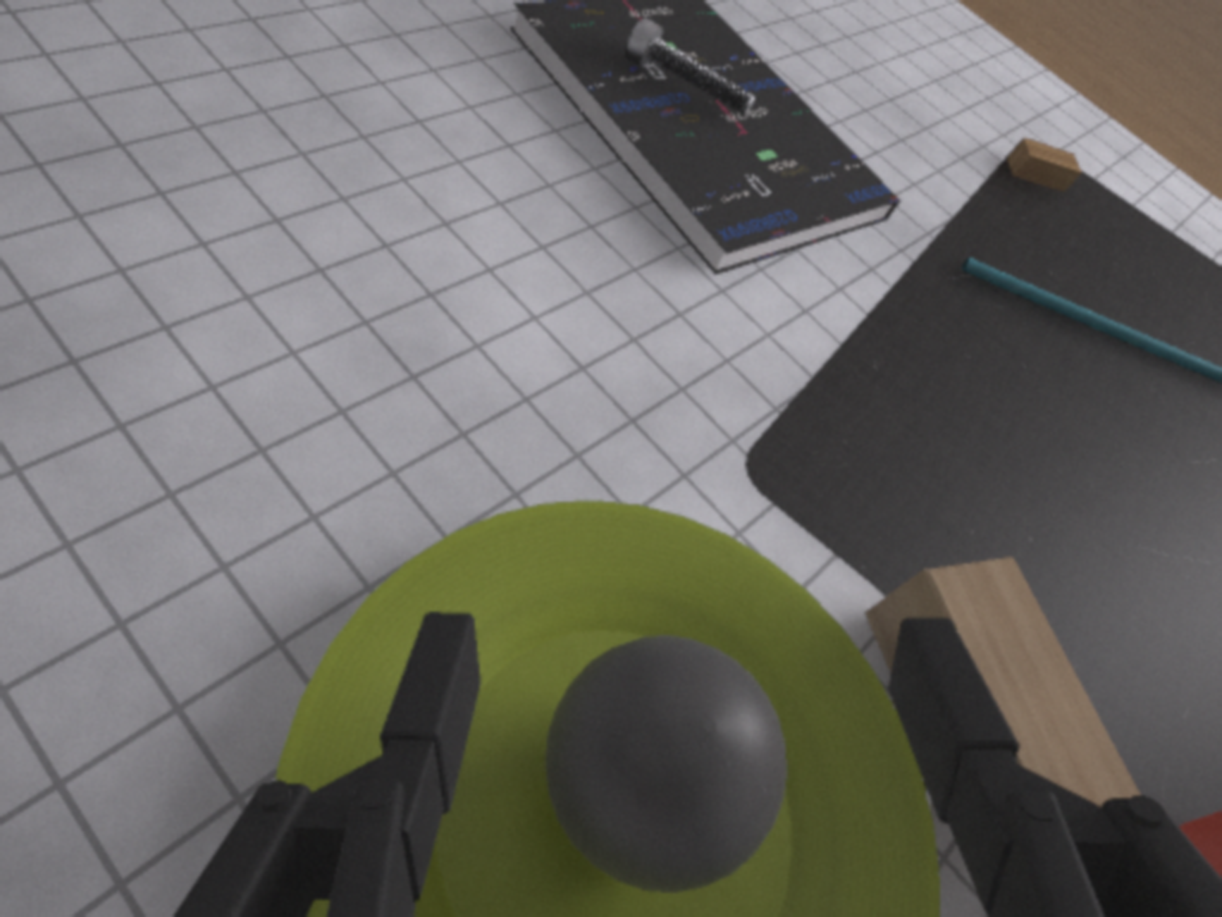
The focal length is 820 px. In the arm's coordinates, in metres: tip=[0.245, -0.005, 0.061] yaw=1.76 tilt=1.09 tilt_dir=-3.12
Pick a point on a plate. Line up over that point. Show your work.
Plate: at (545, 634)
Spot straight below the gripper: (652, 682)
Gap right in the picture ≈ -0.015 m
Gap up in the picture ≈ 0.029 m
Picture right, in the arm's axes = (cos(yaw), sin(yaw)) = (cos(1.76), sin(1.76)) = (-0.188, 0.982)
Picture up, in the arm's axes = (-sin(yaw), cos(yaw)) = (-0.982, -0.188)
Move = gap right * picture right + gap up * picture up = -0.015 * (-0.188, 0.982) + 0.029 * (-0.982, -0.188) = (-0.026, -0.020) m
New position = tip + move = (0.245, -0.005) + (-0.026, -0.020) = (0.219, -0.025) m
Distance to move = sqrt((-0.026)^2 + (-0.020)^2) = 0.033 m
Lined up before moving (within 0.02 m)? 0.033 >= 0.02, so no
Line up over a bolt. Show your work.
Bolt: at (674, 63)
Spot straight below the gripper: (652, 682)
Gap right in the picture ≈ 0.024 m
Gap up in the picture ≈ 0.307 m
Picture right, in the arm's axes = (cos(yaw), sin(yaw)) = (cos(1.76), sin(1.76)) = (-0.188, 0.982)
Picture up, in the arm's axes = (-sin(yaw), cos(yaw)) = (-0.982, -0.188)
Move = gap right * picture right + gap up * picture up = 0.024 * (-0.188, 0.982) + 0.307 * (-0.982, -0.188) = (-0.306, -0.034) m
New position = tip + move = (0.245, -0.005) + (-0.306, -0.034) = (-0.061, -0.039) m
Distance to move = sqrt((-0.306)^2 + (-0.034)^2) = 0.308 m
Lined up before moving (within 0.02 m)? 0.308 >= 0.02, so no
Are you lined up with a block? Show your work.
Block: at (1044, 163)
Spot straight below the gripper: (652, 682)
Gap right in the picture ≈ 0.249 m
Gap up in the picture ≈ 0.340 m
Picture right, in the arm's axes = (cos(yaw), sin(yaw)) = (cos(1.76), sin(1.76)) = (-0.188, 0.982)
Picture up, in the arm's axes = (-sin(yaw), cos(yaw)) = (-0.982, -0.188)
Move = gap right * picture right + gap up * picture up = 0.249 * (-0.188, 0.982) + 0.340 * (-0.982, -0.188) = (-0.381, 0.181) m
New position = tip + move = (0.245, -0.005) + (-0.381, 0.181) = (-0.136, 0.176) m
Distance to move = sqrt((-0.381)^2 + 0.181^2) = 0.422 m
Lined up (within 0.02 m)? 0.422 >= 0.02, so no
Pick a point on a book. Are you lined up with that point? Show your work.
Book: at (698, 139)
Spot straight below the gripper: (652, 682)
Gap right in the picture ≈ 0.039 m
Gap up in the picture ≈ 0.271 m
Picture right, in the arm's axes = (cos(yaw), sin(yaw)) = (cos(1.76), sin(1.76)) = (-0.188, 0.982)
Picture up, in the arm's axes = (-sin(yaw), cos(yaw)) = (-0.982, -0.188)
Move = gap right * picture right + gap up * picture up = 0.039 * (-0.188, 0.982) + 0.271 * (-0.982, -0.188) = (-0.273, -0.013) m
New position = tip + move = (0.245, -0.005) + (-0.273, -0.013) = (-0.028, -0.018) m
Distance to move = sqrt((-0.273)^2 + (-0.013)^2) = 0.273 m
Lined up (within 0.02 m)? 0.273 >= 0.02, so no
